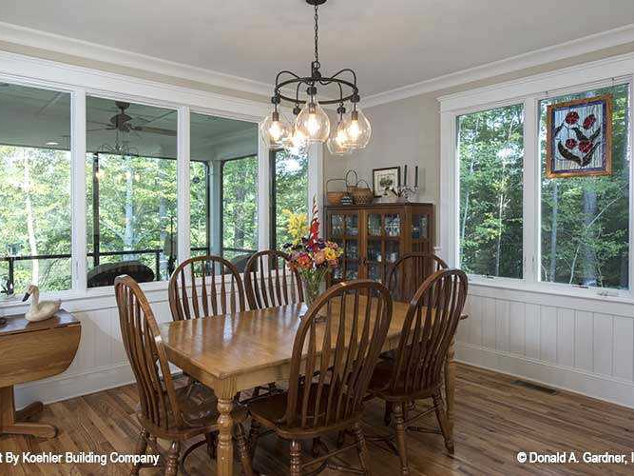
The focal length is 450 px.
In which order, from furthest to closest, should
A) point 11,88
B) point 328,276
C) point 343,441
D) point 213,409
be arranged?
point 328,276 → point 11,88 → point 343,441 → point 213,409

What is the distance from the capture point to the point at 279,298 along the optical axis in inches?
128

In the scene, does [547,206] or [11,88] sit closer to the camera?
[11,88]

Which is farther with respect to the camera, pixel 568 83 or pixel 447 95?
pixel 447 95

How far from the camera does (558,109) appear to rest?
3638mm

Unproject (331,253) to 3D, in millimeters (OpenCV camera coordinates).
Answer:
(77, 87, 2521)

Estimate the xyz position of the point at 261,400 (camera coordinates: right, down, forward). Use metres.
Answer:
(-0.27, 0.78, 2.17)

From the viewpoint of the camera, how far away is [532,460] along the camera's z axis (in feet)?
8.18

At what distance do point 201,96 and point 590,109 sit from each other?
3139mm

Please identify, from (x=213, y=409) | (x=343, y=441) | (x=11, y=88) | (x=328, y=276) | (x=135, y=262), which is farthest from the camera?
(x=328, y=276)

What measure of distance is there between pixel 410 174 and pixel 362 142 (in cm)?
204

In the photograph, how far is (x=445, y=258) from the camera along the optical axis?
4306 mm

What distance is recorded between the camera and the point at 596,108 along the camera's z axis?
346 cm

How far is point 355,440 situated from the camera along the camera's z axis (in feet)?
6.88

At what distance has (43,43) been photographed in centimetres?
313

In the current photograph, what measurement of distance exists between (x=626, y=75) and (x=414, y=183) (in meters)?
1.85

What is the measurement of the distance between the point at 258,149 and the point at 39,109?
6.33 ft

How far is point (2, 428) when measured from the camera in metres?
2.66

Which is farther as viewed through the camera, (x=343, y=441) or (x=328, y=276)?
(x=328, y=276)

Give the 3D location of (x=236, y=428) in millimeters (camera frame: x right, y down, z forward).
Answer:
(-374, 878, 2077)

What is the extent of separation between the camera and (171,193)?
3905mm

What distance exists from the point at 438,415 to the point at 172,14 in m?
2.85

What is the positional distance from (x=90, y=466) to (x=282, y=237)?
2768 mm
